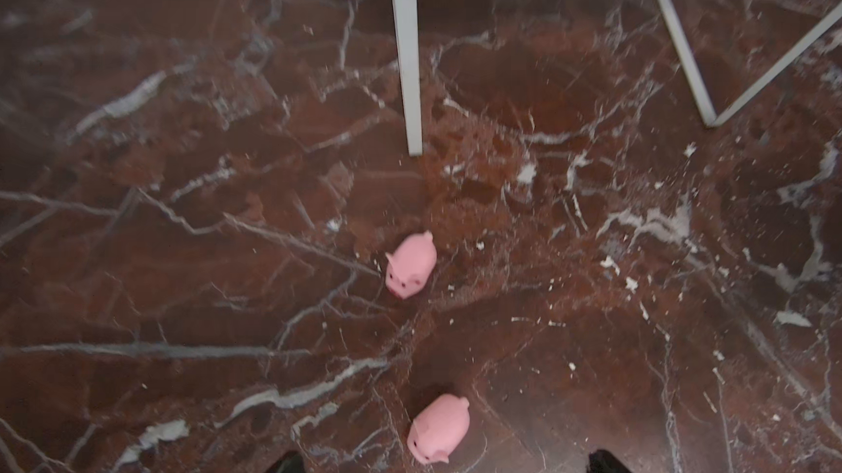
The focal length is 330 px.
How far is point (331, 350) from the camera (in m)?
0.25
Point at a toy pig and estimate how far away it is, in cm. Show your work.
Location: (440, 425)
Endpoints: (418, 415), (460, 441)
Size in the image = √((460 − 418)² + (441 − 415)²) = 49 px
True size ≈ 3.2 cm
Depth = focal length × true size ÷ size in the image = 330 × 3.2 ÷ 49 = 21.6 cm
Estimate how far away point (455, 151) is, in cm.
29.9
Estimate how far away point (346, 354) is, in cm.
25.0
